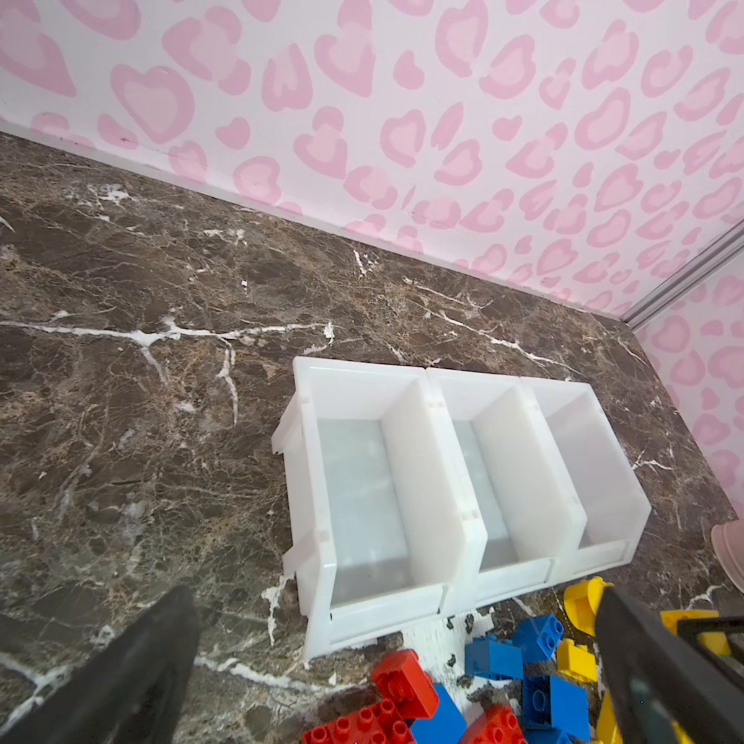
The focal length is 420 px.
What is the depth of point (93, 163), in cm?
41.6
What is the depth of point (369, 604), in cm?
27.7
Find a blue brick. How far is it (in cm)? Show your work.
Position in the image: (554, 706)
Edge pixels: (522, 698), (587, 711)
Apparent size = sqrt((587 - 522)^2 + (711 - 698)^2) = 66 px
Real size ≈ 5.0 cm
Distance = focal length * real size / apparent size = 420 * 5.0 / 66 = 31.8 cm
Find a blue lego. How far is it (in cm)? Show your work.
Position in the image: (492, 657)
Edge pixels: (465, 657), (522, 657)
Apparent size = 522 - 465 = 57 px
Real size ≈ 4.4 cm
Distance = focal length * real size / apparent size = 420 * 4.4 / 57 = 32.4 cm
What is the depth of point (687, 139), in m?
0.58
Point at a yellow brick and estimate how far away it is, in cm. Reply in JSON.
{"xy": [575, 659], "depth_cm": 36.7}
